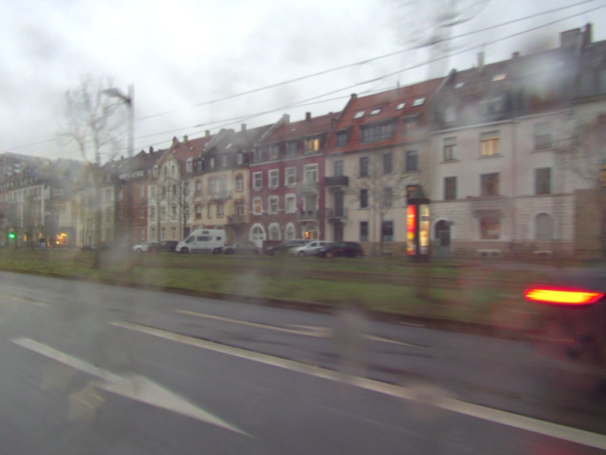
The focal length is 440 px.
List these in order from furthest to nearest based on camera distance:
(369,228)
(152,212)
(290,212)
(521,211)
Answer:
(152,212)
(290,212)
(369,228)
(521,211)

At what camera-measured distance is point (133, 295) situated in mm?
11484

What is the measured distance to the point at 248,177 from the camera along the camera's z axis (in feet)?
186

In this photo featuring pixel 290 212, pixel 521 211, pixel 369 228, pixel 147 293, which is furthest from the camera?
pixel 290 212

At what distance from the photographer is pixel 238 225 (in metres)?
58.1

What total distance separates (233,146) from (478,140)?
1400 inches

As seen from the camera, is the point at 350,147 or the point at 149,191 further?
the point at 149,191

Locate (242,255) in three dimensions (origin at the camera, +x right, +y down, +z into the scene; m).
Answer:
(-6.03, 2.73, 43.44)

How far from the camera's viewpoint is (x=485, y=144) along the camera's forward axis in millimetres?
39171

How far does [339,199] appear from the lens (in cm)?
4813

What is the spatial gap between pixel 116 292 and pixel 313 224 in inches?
1505

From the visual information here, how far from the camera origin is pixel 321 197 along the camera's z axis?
49.3 meters

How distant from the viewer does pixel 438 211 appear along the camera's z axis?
4116cm

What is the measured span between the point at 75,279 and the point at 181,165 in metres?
54.9

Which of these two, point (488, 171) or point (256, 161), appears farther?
point (256, 161)

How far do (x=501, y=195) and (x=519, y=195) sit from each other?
4.56 ft

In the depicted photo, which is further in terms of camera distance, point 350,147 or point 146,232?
point 146,232

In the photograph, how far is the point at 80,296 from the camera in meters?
11.3

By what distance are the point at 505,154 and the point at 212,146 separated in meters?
43.0

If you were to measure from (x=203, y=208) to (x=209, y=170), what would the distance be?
17.5 ft

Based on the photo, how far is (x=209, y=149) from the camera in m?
66.6

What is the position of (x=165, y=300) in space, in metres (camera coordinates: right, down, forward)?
(-3.37, 1.72, 10.47)

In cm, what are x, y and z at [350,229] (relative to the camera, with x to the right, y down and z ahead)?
(502, 26, 4689)
